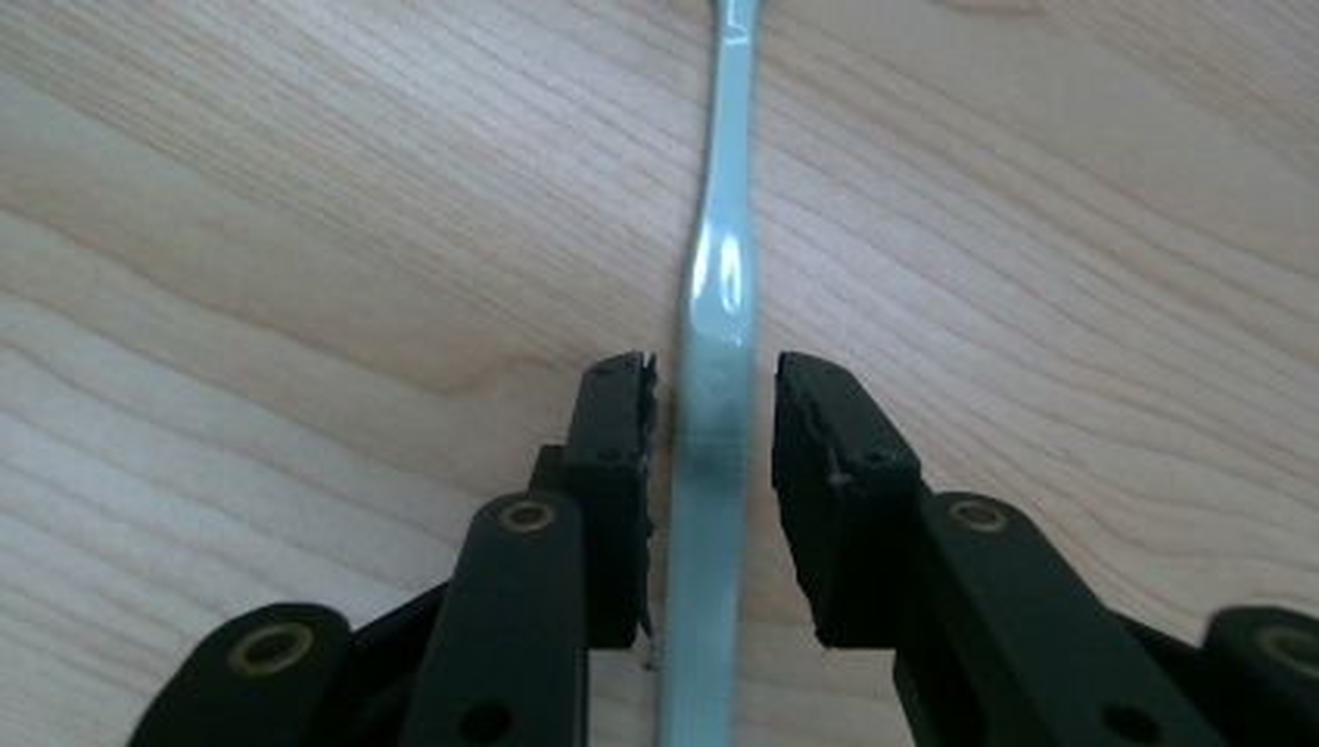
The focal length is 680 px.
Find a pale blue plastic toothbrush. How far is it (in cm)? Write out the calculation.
Pixel: (717, 365)
Edges: (682, 371), (751, 376)
Apparent span = √((751 − 682)² + (376 − 371)²) = 69 px
True span ≈ 1.2 cm
Distance = focal length × true span ÷ apparent span = 680 × 1.2 ÷ 69 = 11.8 cm
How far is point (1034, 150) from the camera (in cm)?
12.1
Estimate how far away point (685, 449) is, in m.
0.108
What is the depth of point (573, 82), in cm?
11.2
